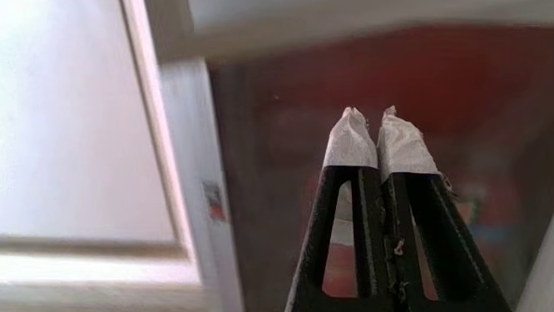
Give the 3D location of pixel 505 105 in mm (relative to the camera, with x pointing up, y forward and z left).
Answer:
(72, 734, -325)

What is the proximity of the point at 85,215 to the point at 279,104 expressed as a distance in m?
0.718

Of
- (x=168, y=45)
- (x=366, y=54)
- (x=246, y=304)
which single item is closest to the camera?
(x=168, y=45)

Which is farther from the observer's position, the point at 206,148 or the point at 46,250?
the point at 46,250

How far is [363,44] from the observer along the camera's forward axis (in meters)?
0.702

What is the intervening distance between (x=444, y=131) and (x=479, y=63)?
11.9cm

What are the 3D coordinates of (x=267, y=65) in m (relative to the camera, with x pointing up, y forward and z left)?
(0.125, 0.740, 0.013)

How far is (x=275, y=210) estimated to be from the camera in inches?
35.92

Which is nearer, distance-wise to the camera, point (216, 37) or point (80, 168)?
point (216, 37)

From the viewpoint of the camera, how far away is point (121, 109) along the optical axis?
1.086 meters

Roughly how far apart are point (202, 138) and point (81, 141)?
17.02 inches

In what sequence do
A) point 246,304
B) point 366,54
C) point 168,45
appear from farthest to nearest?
point 246,304 → point 366,54 → point 168,45

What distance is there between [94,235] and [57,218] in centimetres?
9.1

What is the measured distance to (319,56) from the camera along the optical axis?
0.721 m

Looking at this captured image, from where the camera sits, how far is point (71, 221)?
4.298 ft

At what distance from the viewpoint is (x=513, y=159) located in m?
0.794

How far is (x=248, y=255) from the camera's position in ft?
3.265

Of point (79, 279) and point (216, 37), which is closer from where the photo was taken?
point (216, 37)

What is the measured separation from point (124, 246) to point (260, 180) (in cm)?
61.4

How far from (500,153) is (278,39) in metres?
0.476

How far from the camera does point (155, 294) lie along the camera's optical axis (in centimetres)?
139.6

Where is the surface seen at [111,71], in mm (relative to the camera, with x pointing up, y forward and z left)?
(159, 1032, 309)

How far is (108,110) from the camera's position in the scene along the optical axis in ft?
3.574
